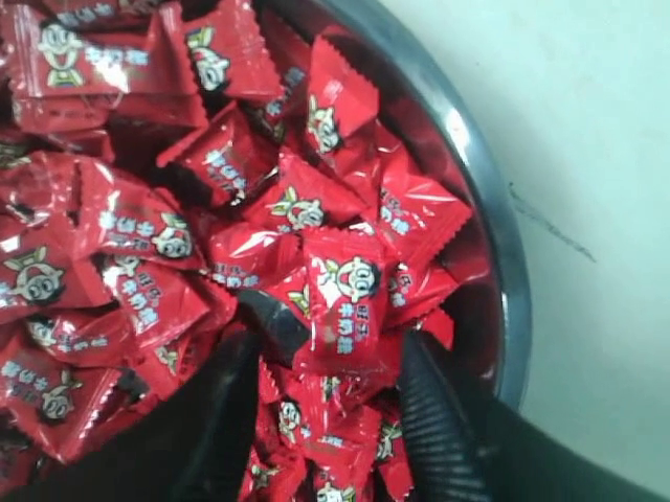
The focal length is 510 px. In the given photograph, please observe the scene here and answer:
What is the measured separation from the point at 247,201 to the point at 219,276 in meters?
0.025

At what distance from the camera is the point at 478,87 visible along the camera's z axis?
15.2 centimetres

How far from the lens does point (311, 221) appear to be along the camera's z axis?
0.149 meters

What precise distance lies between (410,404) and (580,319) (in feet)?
0.320

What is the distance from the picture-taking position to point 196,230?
14.7 cm

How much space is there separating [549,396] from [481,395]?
0.117m

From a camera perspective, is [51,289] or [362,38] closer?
[362,38]

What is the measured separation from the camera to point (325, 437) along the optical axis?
16.8 centimetres

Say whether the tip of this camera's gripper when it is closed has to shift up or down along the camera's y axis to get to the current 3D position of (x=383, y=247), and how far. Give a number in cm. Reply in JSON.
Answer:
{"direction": "up", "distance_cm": 2.7}

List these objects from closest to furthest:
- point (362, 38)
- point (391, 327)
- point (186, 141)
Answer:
point (362, 38)
point (186, 141)
point (391, 327)

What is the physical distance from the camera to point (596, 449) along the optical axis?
7.62 inches

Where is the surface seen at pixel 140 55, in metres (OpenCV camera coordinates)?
(-0.044, -0.040, 0.120)

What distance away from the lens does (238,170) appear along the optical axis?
0.143 meters

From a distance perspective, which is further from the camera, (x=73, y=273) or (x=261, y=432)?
(x=261, y=432)

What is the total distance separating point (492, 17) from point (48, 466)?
20.3cm

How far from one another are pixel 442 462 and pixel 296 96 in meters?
0.095

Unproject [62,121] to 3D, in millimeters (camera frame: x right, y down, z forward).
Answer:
(-68, -27, 130)

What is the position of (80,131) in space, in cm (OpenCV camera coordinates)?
(-6.4, -2.5, 13.2)

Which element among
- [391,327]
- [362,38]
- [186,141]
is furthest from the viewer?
[391,327]

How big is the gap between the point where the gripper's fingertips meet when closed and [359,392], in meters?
0.045

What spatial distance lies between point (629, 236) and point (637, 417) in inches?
2.81

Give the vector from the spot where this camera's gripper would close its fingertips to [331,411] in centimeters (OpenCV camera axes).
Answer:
(0.0, 2.5, 4.1)

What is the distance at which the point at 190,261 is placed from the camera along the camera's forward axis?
150 mm

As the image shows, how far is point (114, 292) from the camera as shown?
15.1 centimetres

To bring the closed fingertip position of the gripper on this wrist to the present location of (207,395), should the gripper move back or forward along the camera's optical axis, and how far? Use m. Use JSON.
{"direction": "back", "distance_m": 0.034}

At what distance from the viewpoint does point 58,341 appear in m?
0.162

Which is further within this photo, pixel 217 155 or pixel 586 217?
pixel 586 217
